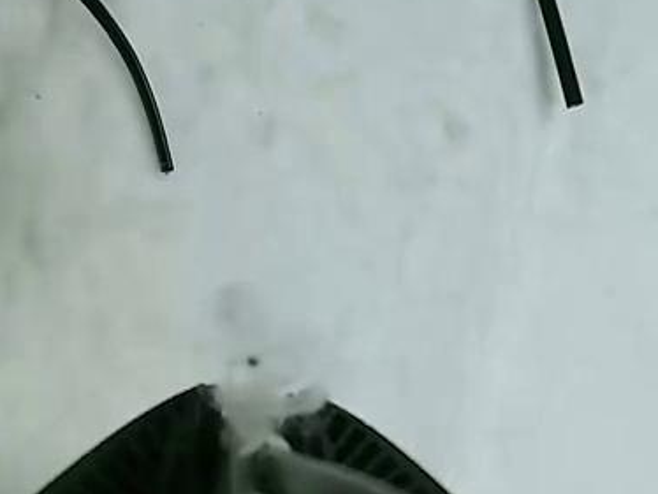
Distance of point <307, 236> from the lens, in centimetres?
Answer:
25.2 centimetres
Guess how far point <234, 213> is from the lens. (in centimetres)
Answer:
24.8 centimetres
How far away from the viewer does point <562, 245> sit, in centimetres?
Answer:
26.8 centimetres
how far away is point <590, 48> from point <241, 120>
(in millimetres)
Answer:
118 millimetres
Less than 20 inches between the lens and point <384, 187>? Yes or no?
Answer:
yes
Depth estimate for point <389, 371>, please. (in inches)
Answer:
10.0 inches
